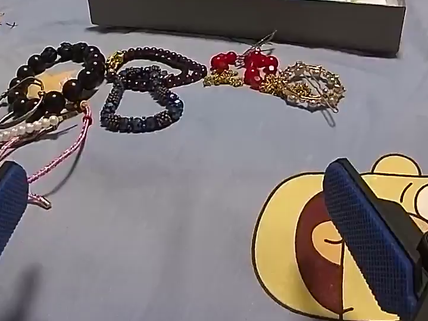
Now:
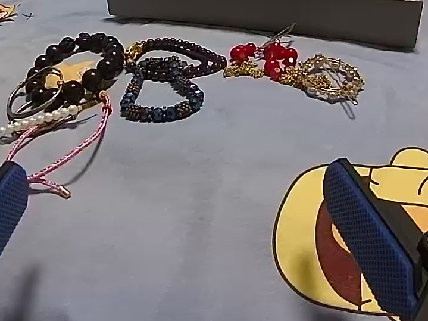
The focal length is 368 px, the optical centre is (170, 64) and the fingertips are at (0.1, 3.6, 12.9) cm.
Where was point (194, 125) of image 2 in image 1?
[174, 135]
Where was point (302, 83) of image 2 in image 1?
[282, 91]
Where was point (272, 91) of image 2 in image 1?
[252, 100]
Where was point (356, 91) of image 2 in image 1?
[336, 98]
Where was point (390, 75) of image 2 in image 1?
[372, 82]
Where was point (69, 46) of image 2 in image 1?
[51, 56]
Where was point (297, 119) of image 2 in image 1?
[278, 128]
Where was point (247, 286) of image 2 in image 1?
[229, 296]
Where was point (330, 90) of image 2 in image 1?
[311, 98]
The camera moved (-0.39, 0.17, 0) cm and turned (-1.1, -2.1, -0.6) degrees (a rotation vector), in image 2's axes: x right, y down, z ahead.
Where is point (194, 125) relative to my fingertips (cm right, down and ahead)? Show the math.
In image 1: (174, 135)
Lens distortion: small
Corrected for the turn = (174, 135) rotated by (1.1, 2.1, 0.6) degrees = (187, 128)
Shift in x = 187 − 194 = -7 px, too small to triangulate
Estimated depth ≈ 18.7 cm
Right of the camera = (x − centre x) × depth ÷ focal length = (194 − 170) × 18.7 ÷ 368 = 1.2 cm
Down from the camera = (y − centre y) × depth ÷ focal length = (125 − 64) × 18.7 ÷ 368 = 3.1 cm
Offset = (right, down, depth) − fingertips = (1.2, 3.1, 18.7) − (0.1, 3.6, 12.9) = (1.1, -0.5, 5.8) cm
Would closing now pinch that exact spot? no
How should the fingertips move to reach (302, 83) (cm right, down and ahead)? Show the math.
In image 1: (282, 91)
Lens distortion: small
Corrected for the turn = (282, 91) rotated by (1.1, 2.1, 0.6) degrees = (297, 85)
Shift in x = 297 − 302 = -5 px, too small to triangulate
Estimated depth ≈ 19.6 cm
Right of the camera ≈ 7.4 cm
Down from the camera ≈ 1.0 cm
Offset = (right, down, depth) − fingertips = (7.4, 1.0, 19.6) − (0.1, 3.6, 12.9) = (7.3, -2.6, 6.7) cm
Would closing now pinch that exact spot? no
